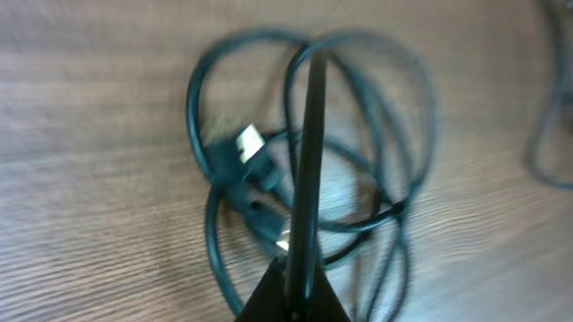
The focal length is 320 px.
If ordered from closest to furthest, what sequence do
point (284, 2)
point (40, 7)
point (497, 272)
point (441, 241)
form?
1. point (40, 7)
2. point (284, 2)
3. point (441, 241)
4. point (497, 272)

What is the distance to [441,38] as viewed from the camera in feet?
0.808

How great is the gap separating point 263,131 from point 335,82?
5.8 centimetres

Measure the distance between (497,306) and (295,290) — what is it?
0.886ft

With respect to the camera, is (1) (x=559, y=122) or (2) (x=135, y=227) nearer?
(2) (x=135, y=227)

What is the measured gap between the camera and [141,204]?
0.137 metres

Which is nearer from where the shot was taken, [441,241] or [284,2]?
[284,2]

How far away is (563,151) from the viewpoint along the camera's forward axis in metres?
0.339

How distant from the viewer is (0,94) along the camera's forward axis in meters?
0.118

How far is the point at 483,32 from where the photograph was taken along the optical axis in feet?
0.909

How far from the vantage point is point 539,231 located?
0.299 metres

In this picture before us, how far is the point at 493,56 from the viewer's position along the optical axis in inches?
11.12

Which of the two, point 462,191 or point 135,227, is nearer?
point 135,227

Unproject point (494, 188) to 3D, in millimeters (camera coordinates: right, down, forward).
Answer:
(180, 24, 267)

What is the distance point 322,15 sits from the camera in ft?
0.627

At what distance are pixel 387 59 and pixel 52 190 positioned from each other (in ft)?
0.655

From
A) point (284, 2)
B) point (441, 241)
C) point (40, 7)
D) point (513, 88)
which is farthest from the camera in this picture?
point (513, 88)

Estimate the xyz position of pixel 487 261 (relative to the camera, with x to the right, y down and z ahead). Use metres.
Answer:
(0.165, 0.083, 0.254)

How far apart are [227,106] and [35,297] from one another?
0.349ft

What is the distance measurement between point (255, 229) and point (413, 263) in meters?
0.123

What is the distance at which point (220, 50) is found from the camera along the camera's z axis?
0.159 m

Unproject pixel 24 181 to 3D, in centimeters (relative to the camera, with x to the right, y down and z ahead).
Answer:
(-9.6, 0.7, 11.9)

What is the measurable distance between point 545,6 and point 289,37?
349 millimetres
